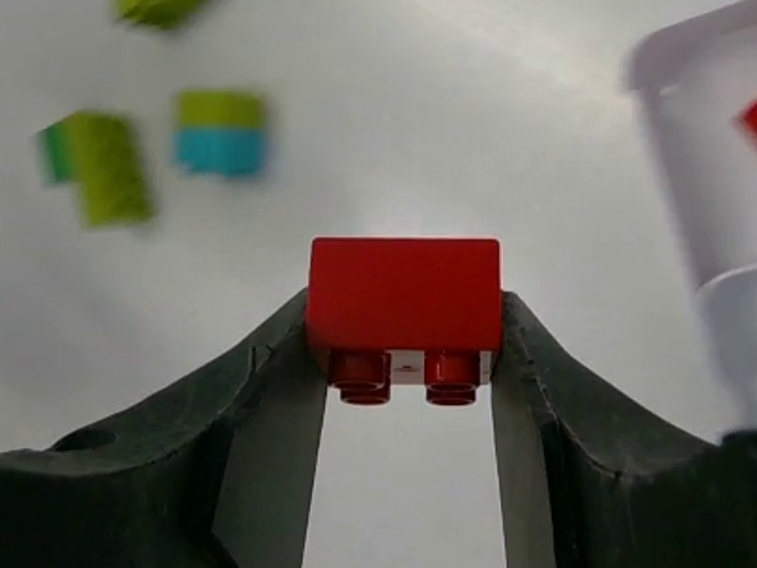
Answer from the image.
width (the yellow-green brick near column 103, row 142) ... 34 mm
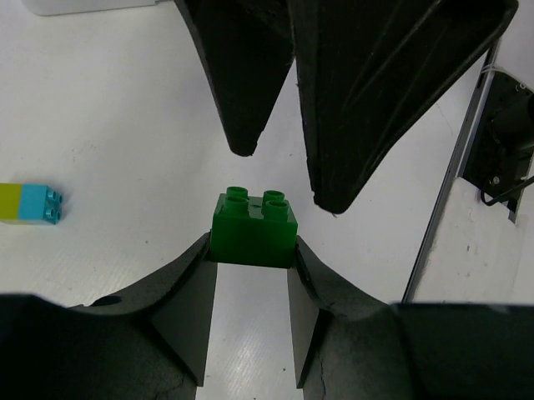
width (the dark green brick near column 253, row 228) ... 31 mm
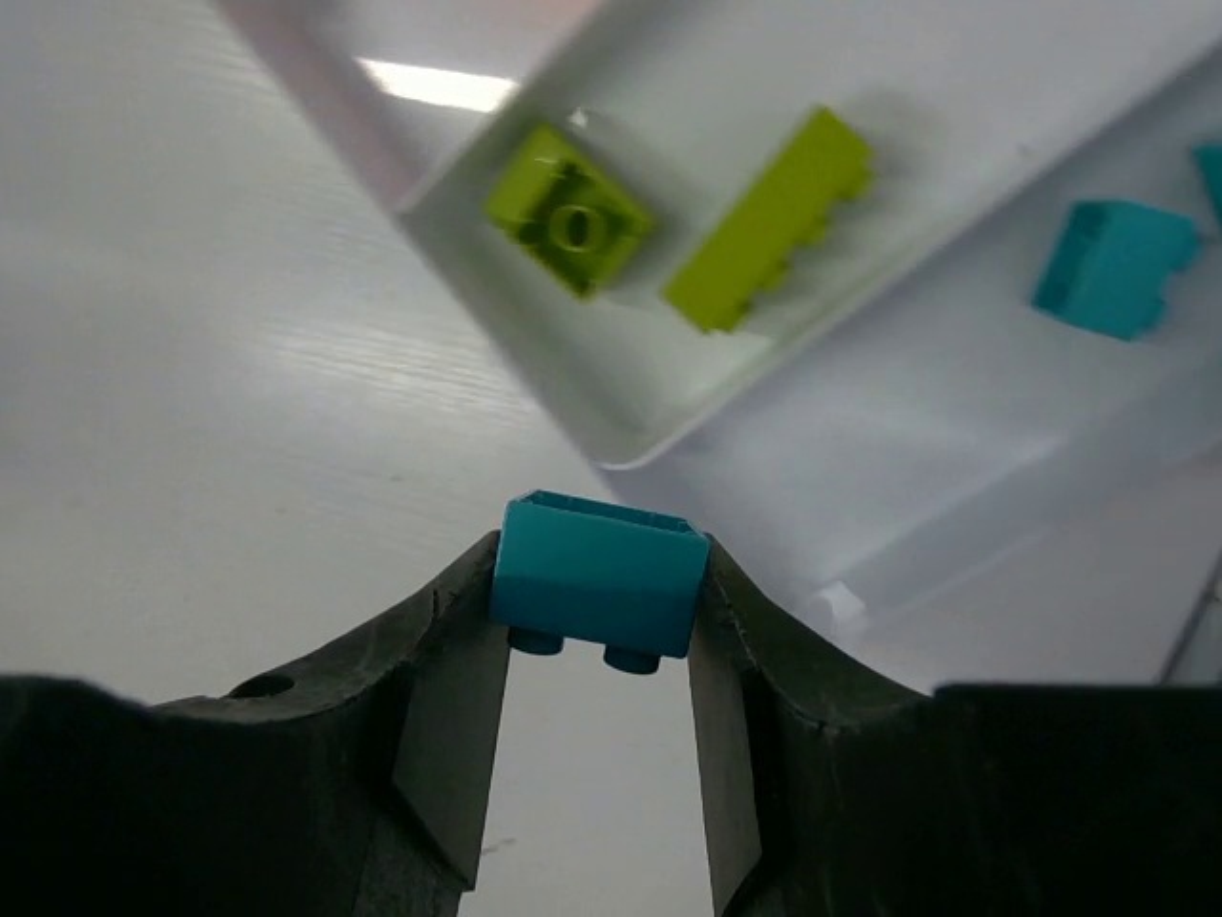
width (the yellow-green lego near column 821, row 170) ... 19 mm
